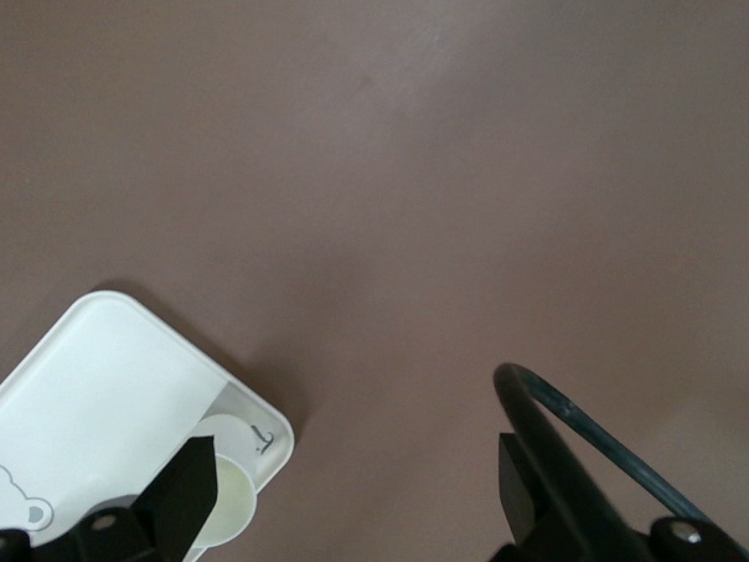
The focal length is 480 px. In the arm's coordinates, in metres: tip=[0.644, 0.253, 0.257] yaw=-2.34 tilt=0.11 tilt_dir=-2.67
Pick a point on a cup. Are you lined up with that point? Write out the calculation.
Cup: pixel (230, 517)
Spot straight below the gripper: (341, 290)
Gap right in the picture ≈ -0.089 m
Gap up in the picture ≈ -0.153 m
Picture right, in the arm's axes = (cos(yaw), sin(yaw)) = (cos(-2.34), sin(-2.34)) = (-0.696, -0.718)
Picture up, in the arm's axes = (-sin(yaw), cos(yaw)) = (0.718, -0.696)
Move = gap right * picture right + gap up * picture up = -0.089 * (-0.696, -0.718) + (-0.153) * (0.718, -0.696) = (-0.048, 0.170) m
Target = tip + move = (0.644, 0.253) + (-0.048, 0.170) = (0.596, 0.423) m
Distance to move = sqrt((-0.048)^2 + 0.170^2) = 0.177 m
Lined up (within 0.02 m)? 0.177 >= 0.02, so no
